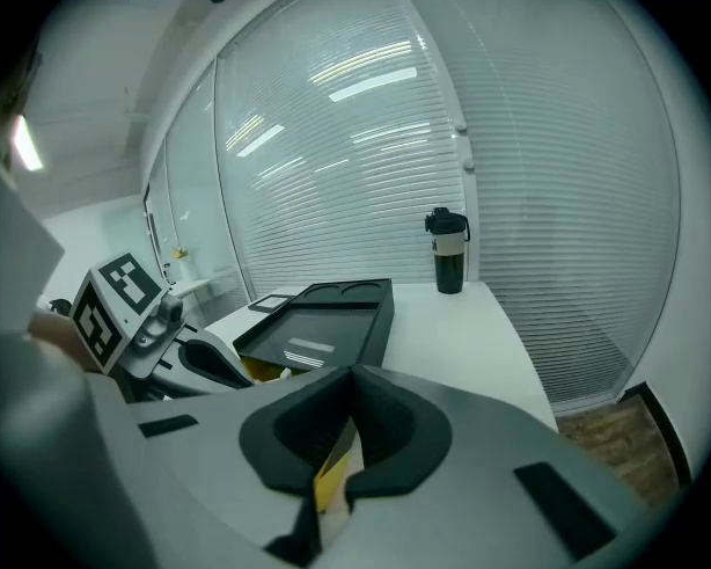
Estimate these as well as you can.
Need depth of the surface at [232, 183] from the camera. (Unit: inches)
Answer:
Its depth is about 27.3 in.
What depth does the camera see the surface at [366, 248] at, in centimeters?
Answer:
Somewhere near 56.2 cm.
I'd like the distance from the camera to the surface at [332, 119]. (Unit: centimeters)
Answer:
Depth: 43.2 cm.
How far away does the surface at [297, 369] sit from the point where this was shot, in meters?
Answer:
I'd say 0.192 m.
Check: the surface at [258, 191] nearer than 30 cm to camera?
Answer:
No
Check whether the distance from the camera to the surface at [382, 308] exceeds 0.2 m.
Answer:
Yes
